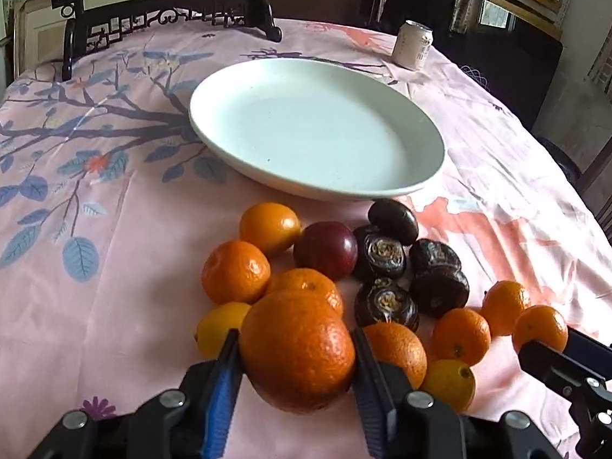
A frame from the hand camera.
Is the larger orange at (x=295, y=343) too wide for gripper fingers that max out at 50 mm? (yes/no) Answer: No
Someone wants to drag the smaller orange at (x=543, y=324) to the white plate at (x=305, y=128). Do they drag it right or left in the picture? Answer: Left
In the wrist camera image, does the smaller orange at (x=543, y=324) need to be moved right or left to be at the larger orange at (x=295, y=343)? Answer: Left
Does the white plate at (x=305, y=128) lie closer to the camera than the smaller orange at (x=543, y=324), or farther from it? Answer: Farther
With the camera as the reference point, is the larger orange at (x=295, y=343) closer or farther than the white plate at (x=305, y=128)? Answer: Closer
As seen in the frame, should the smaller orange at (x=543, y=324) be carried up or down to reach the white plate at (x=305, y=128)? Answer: Up
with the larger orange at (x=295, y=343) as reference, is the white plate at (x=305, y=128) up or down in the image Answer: Up
